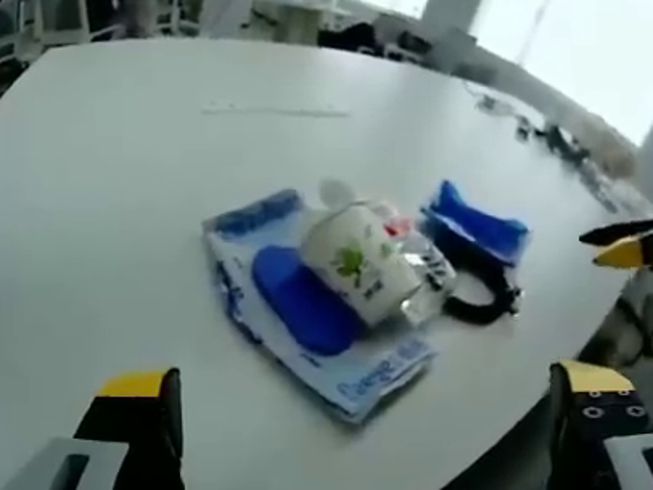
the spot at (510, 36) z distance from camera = 81.1 inches.
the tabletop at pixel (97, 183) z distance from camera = 12.7 inches.
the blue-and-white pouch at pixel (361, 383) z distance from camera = 8.9 inches.
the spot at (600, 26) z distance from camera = 55.1 inches.
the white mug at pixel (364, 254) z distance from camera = 9.7 inches.
